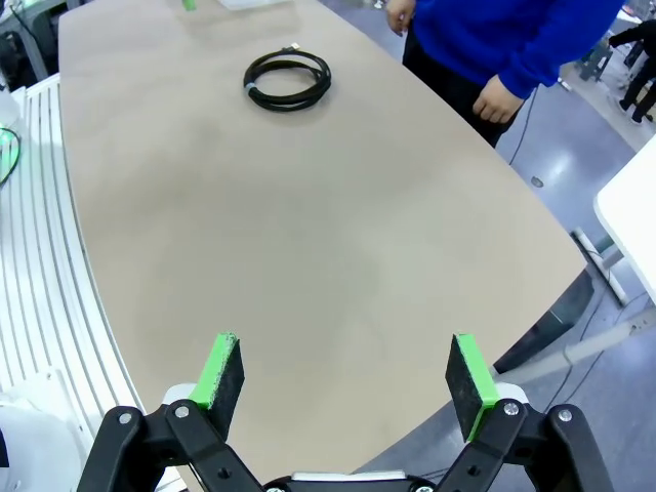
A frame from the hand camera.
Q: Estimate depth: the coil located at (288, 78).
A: about 22.3 in
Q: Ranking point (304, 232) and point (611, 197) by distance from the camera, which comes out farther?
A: point (611, 197)
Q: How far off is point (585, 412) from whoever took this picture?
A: about 47.5 in
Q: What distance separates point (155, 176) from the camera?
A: about 17.4 in
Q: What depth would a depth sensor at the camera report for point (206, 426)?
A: about 3.4 in
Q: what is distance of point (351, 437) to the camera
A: about 12.9 in
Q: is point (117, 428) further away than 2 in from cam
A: yes
